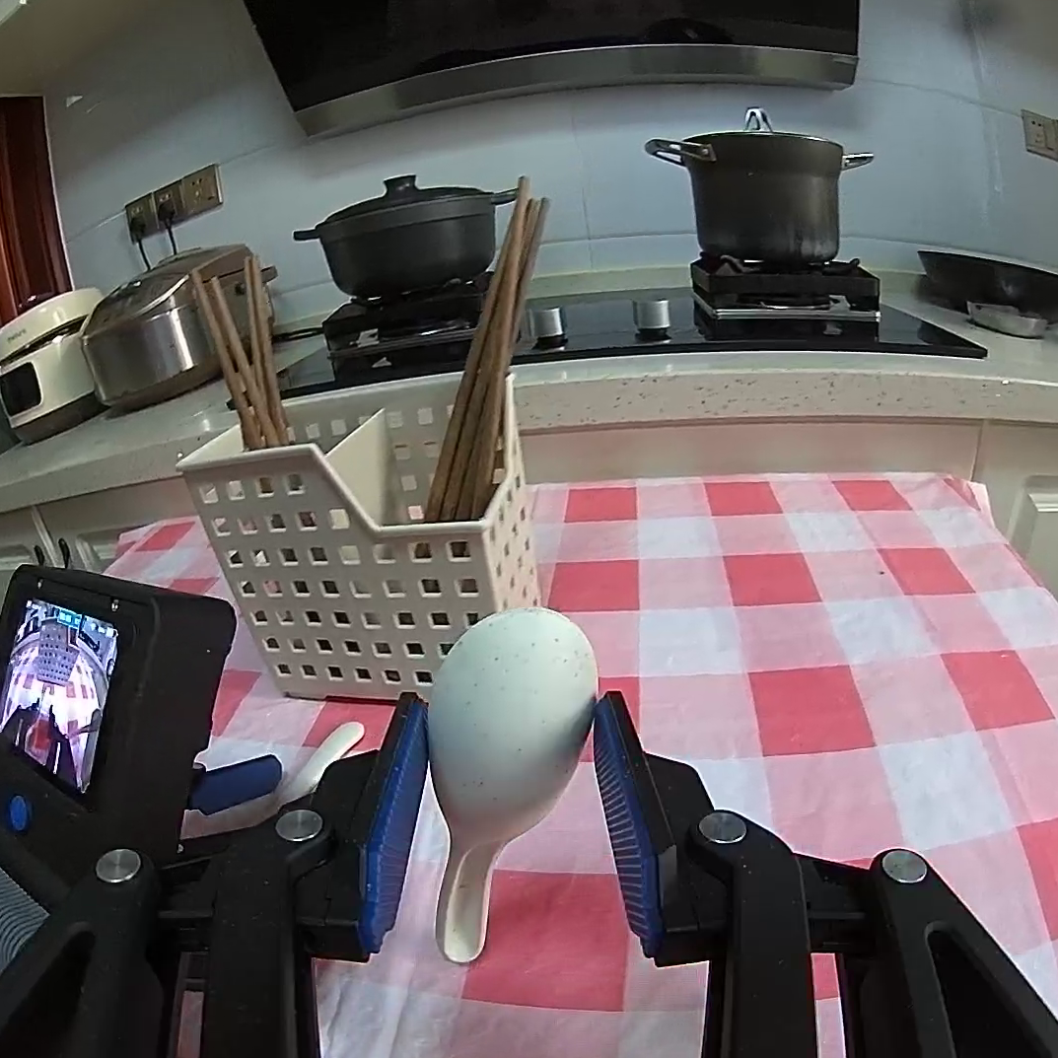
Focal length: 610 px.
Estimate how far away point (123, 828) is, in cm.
10.9
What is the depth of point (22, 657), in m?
0.134
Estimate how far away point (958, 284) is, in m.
0.656
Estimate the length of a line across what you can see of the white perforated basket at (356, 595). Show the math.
Real size ~ 16.4 cm
Edge pixels: (339, 390), (385, 698)
Size in pixels = sqrt((385 - 339)**2 + (698 - 390)**2) = 311 px
